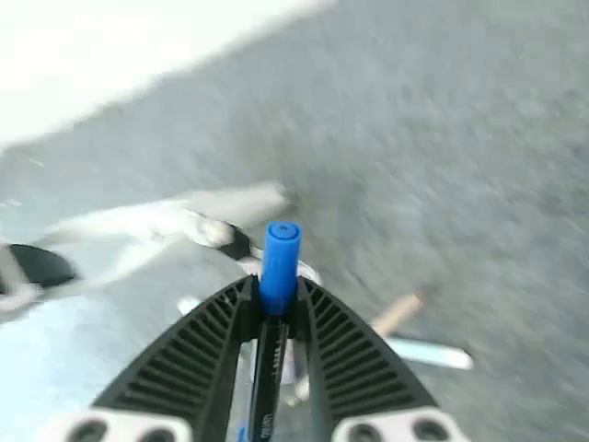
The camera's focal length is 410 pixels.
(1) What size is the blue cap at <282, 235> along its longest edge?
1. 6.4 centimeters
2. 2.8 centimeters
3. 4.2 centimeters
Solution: 2.
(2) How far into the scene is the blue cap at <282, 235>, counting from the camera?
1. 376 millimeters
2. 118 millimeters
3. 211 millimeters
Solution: 2.
